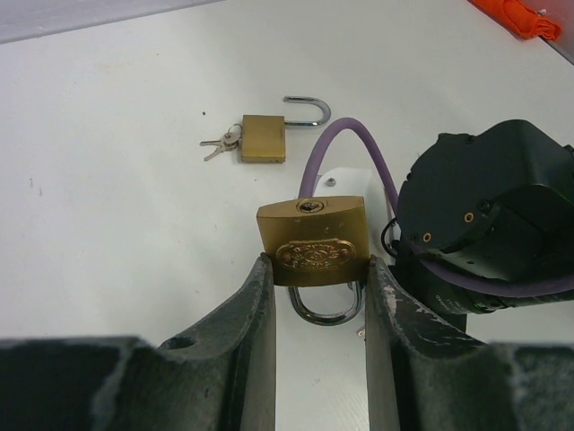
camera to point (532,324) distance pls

36.6 centimetres or so.

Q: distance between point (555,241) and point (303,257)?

Approximately 11.6 centimetres.

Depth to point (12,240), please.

I'd estimate 40.0 centimetres.

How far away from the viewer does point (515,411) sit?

Looks like 3.5 centimetres.

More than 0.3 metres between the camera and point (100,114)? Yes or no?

Yes.

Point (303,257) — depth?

I'd say 13.4 centimetres.

